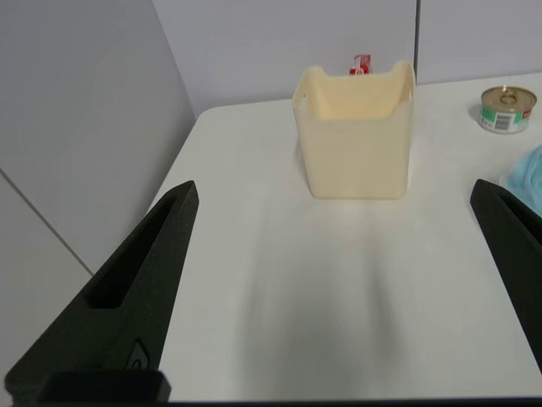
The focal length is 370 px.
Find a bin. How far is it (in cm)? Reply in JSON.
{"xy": [353, 109], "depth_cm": 42.7}
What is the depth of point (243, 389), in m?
0.276
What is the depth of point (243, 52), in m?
0.594
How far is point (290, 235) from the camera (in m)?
0.390
